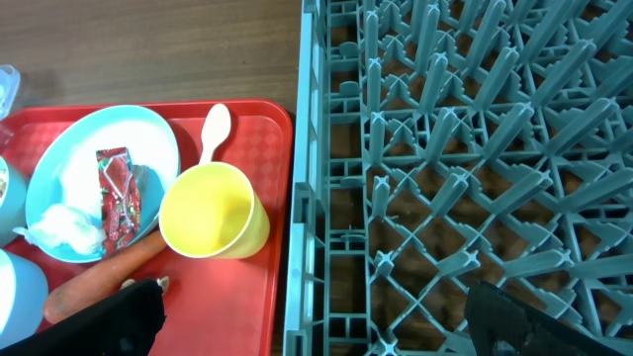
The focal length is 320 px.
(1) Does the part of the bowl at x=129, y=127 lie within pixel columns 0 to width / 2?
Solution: Yes
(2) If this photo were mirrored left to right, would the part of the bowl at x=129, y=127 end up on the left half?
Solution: No
